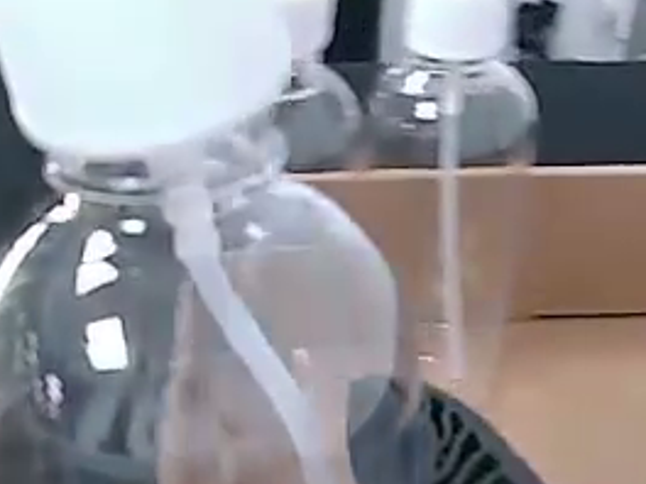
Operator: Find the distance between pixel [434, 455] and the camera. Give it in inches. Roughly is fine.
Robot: 4 in
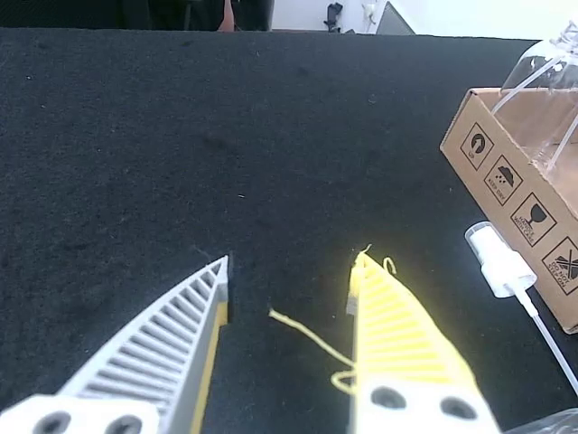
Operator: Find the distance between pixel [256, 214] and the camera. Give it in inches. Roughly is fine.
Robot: 10 in
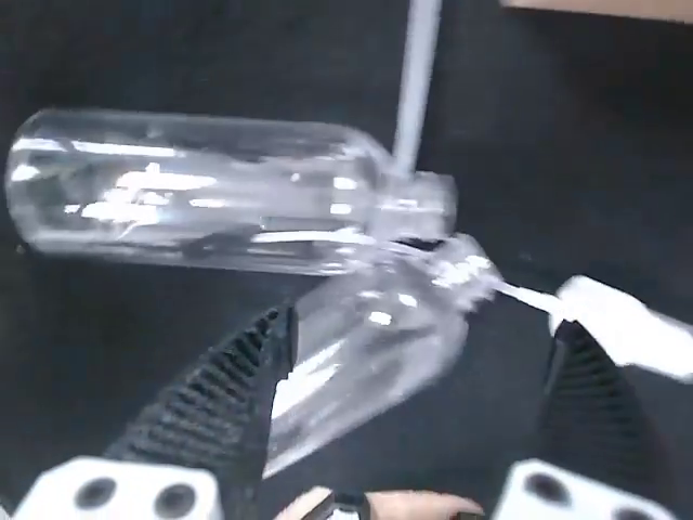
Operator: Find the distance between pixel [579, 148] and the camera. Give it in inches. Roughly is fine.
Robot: 6 in
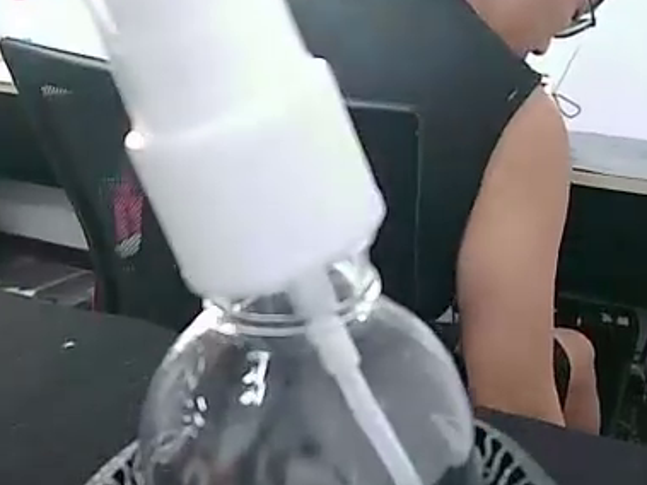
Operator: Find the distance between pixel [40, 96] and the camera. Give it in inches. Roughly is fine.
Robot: 31 in
